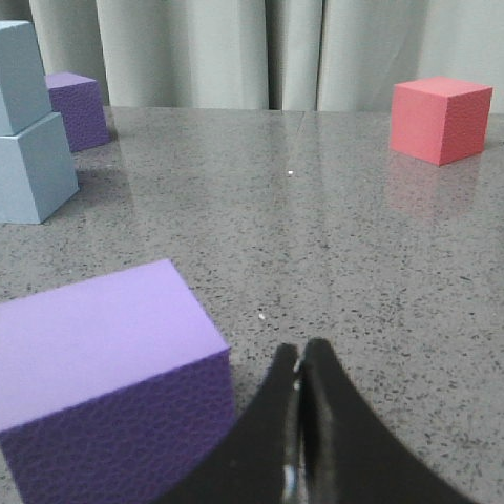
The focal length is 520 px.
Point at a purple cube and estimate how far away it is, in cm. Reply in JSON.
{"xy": [110, 373], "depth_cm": 14.3}
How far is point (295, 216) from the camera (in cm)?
36.4
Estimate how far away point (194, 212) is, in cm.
37.0
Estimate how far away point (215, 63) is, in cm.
60.7
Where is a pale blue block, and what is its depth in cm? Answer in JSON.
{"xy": [22, 173], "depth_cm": 33.9}
